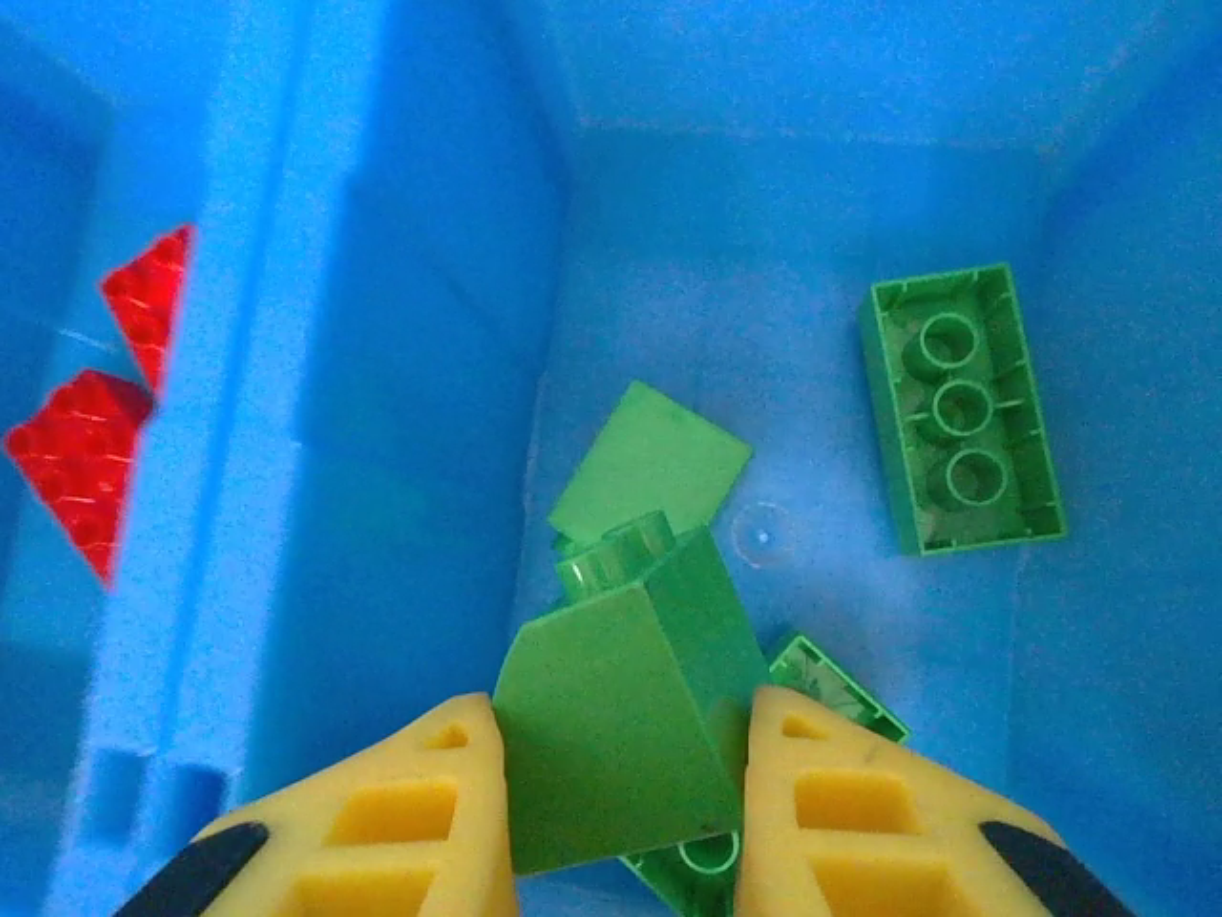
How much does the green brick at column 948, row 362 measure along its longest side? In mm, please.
63 millimeters

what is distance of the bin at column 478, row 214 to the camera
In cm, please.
14.5 centimeters

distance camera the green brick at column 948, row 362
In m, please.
0.178 meters

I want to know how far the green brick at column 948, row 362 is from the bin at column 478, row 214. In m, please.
0.114 meters

